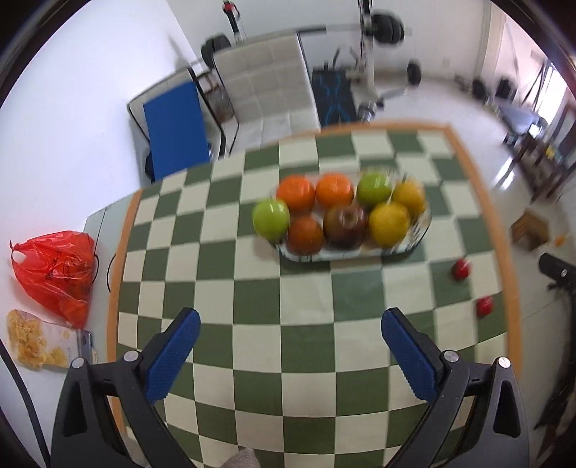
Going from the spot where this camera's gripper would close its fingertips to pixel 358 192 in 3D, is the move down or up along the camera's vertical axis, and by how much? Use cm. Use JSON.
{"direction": "up", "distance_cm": 11.6}

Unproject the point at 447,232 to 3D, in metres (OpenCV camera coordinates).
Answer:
(0.276, -0.021, 0.315)

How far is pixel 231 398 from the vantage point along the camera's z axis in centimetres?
28.9

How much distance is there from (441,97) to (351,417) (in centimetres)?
249.5

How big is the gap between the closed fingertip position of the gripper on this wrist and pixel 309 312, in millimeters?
203

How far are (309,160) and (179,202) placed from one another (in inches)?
12.15

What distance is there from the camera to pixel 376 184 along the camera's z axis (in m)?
0.315

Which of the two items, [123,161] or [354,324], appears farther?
[123,161]

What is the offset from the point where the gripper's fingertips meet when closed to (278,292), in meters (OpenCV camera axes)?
(-0.016, 0.041, 0.210)

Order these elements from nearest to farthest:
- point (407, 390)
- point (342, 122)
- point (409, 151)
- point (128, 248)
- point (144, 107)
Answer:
point (407, 390) → point (409, 151) → point (128, 248) → point (144, 107) → point (342, 122)

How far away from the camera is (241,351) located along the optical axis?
31.7 cm

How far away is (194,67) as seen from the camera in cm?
132.2

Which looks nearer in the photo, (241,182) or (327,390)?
(327,390)

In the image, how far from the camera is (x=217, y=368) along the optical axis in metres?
0.312

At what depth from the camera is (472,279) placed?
0.275m

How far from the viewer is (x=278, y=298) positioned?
1.107 feet

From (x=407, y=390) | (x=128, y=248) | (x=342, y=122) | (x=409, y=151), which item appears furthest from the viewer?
(x=342, y=122)

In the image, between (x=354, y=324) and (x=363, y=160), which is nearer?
(x=354, y=324)

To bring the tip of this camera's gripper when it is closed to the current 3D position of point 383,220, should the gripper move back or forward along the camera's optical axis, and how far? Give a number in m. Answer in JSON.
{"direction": "forward", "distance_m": 0.150}

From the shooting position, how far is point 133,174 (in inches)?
33.93

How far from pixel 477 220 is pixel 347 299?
300mm

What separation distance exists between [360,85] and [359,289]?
214.3 cm

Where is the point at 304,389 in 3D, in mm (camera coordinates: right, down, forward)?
(23, 215, 277)

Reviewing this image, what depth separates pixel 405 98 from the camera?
1464 mm

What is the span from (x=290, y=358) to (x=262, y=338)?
0.176 ft

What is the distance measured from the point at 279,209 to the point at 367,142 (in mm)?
267

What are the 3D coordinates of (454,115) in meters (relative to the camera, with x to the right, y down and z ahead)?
(1.475, -1.150, 1.300)
